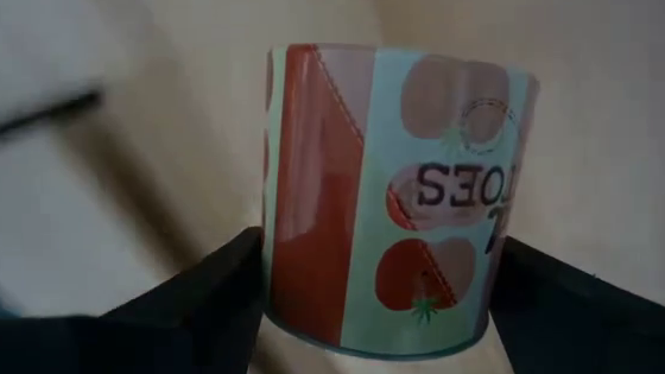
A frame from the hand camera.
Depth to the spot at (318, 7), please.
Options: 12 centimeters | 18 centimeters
18 centimeters
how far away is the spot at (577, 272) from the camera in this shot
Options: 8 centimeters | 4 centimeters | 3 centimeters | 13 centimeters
8 centimeters
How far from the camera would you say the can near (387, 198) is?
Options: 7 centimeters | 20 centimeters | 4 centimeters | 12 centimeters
7 centimeters
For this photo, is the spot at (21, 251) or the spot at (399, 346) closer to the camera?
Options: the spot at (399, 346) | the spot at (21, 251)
the spot at (399, 346)
